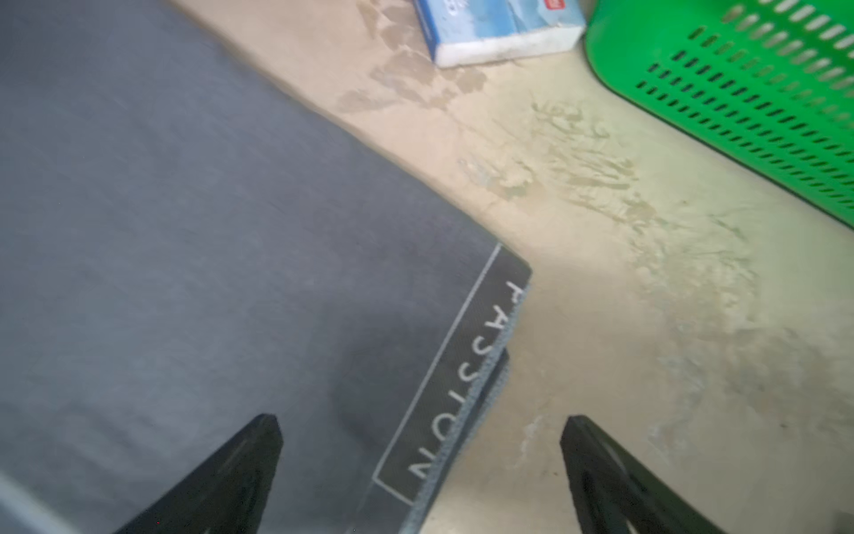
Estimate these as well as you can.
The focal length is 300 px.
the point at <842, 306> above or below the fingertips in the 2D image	above
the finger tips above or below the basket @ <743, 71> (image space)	below
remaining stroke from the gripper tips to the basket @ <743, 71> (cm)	12
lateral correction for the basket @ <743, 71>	right
